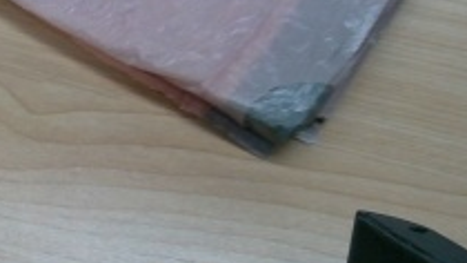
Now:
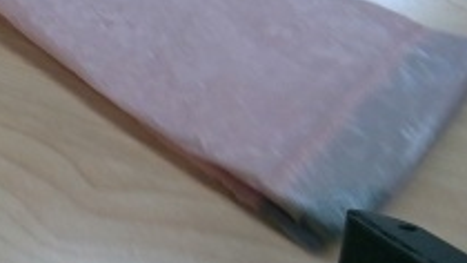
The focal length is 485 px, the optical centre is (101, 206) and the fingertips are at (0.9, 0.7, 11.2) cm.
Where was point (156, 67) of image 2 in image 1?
out of view
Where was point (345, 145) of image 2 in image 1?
[288, 42]
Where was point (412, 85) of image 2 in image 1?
out of view
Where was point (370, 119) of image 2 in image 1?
[312, 12]
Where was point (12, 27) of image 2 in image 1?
out of view
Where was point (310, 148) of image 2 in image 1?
[252, 47]
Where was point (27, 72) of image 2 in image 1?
out of view
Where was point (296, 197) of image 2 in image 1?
[240, 100]
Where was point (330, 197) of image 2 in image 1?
[273, 96]
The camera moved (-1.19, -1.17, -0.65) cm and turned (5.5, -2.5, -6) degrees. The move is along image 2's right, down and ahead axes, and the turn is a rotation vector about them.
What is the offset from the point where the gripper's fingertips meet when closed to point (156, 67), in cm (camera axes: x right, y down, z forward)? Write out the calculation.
Same point in image 1: out of view, so can't triangulate
Estimated depth ≈ 20.7 cm
Right of the camera = (x - centre x) * depth / focal length = (156 - 101) * 20.7 / 485 = 2.3 cm
Down from the camera = (y - centre y) * depth / focal length = (67 - 206) * 20.7 / 485 = -5.9 cm
From the fingertips = (right, down, depth) - fingertips = (2.3, -5.9, 20.7) - (0.9, 0.7, 11.2) = (1.4, -6.6, 9.5) cm
Between the fingers? no
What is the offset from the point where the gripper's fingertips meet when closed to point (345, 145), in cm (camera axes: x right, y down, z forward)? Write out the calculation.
Same point in image 1: (288, 42)
Lens distortion: small
Corrected for the turn = (288, 42) rotated by (-5.5, 2.5, 6) degrees = (321, 111)
Shift in y = 111 - 145 = -34 px
Pixels from centre = 111 - 206 = -95 px
Depth = (focal length * move down - pixels from centre * move ahead) / shift = (485 * (-1.17) - (-95) * (-0.65)) / (-34) = (-567.45 - 61.75) / (-34) = -629.2 / (-34) = 18.5 cm
Right of the camera = (x - centre x) * depth / focal length = (345 - 101) * 18.5 / 485 = 9.3 cm
Down from the camera = (y - centre y) * depth / focal length = (145 - 206) * 18.5 / 485 = -2.3 cm
From the fingertips = (right, down, depth) - fingertips = (9.3, -2.3, 18.5) - (0.9, 0.7, 11.2) = (8.4, -3.0, 7.3) cm
Between the fingers? no
